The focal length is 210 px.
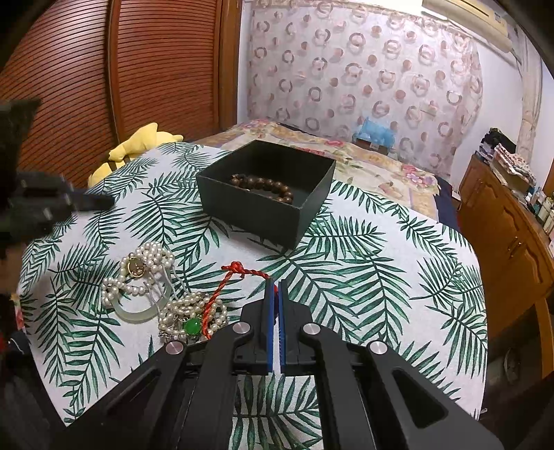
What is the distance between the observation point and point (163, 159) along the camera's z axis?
1.253 ft

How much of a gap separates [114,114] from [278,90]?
1.69 m

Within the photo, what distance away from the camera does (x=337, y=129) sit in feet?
6.06

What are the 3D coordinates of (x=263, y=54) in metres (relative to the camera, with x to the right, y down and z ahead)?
(-0.126, -1.837, 1.603)

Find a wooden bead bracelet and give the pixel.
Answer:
[266,187]

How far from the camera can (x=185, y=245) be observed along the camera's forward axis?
8.80 inches

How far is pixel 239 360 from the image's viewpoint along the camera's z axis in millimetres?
66

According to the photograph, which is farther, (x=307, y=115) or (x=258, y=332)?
(x=307, y=115)

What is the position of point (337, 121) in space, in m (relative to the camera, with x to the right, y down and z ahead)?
(0.590, -1.082, 1.789)

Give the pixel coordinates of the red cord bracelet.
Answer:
(236, 268)

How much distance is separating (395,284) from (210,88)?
142.5 centimetres

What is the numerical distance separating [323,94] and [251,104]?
2.698 ft

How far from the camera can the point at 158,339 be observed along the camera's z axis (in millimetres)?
146

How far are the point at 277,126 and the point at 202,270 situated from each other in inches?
56.03

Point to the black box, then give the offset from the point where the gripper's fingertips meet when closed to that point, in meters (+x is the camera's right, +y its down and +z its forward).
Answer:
(262, 211), offset (-0.014, -0.059, 0.079)

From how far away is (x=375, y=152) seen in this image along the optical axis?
3.904 feet

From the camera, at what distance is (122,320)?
15.1 centimetres

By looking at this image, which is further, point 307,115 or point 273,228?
point 307,115

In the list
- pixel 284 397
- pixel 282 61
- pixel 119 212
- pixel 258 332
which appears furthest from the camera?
pixel 282 61

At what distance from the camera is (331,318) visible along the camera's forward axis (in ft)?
0.56
